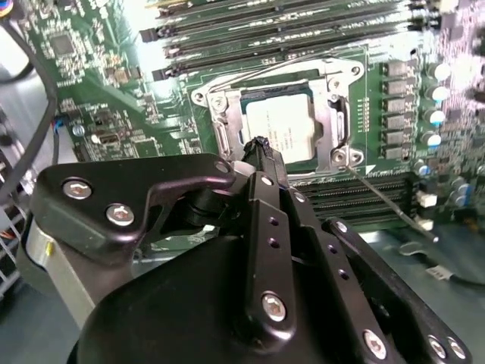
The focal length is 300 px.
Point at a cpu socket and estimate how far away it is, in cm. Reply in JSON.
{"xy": [301, 114], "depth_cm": 18.0}
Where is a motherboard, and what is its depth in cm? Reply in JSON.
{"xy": [369, 86], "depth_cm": 17.9}
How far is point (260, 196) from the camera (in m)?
0.109
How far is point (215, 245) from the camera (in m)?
0.085
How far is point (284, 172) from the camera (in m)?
0.147
